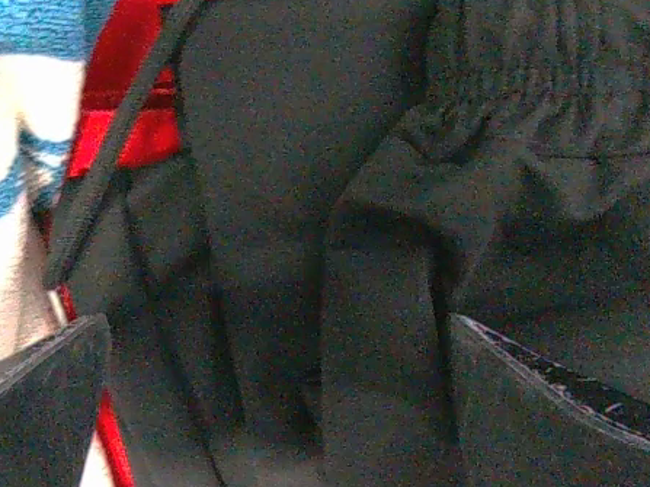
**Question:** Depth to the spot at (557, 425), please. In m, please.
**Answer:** approx. 0.091 m

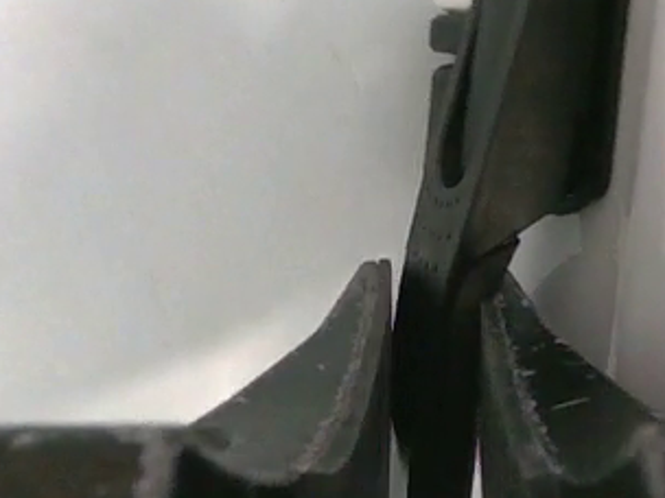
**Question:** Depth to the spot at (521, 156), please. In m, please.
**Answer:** approx. 0.124 m

